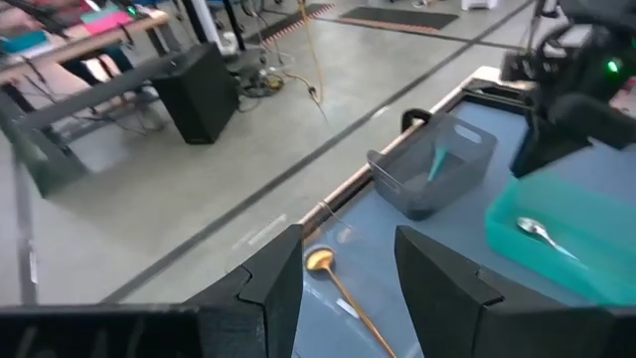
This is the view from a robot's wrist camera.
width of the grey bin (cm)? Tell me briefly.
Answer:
21.6 cm wide.
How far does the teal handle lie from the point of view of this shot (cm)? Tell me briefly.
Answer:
62.7 cm, roughly.
